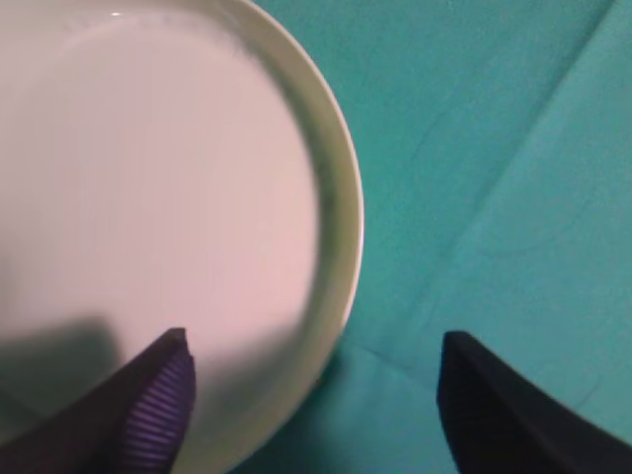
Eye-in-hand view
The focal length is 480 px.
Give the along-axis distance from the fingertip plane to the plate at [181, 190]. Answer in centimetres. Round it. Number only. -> 8
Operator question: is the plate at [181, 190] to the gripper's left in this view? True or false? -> True
